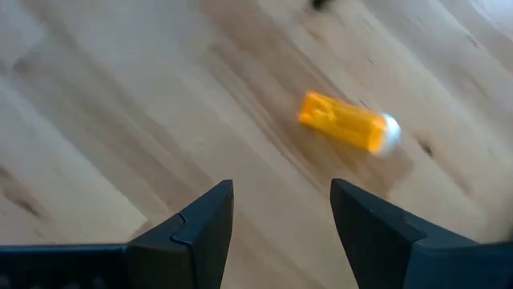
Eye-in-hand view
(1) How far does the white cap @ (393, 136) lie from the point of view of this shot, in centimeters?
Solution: 19.1 centimeters.
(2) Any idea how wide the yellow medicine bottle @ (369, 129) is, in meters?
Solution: 0.024 meters.
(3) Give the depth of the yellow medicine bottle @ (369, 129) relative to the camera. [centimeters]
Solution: 17.8 centimeters.
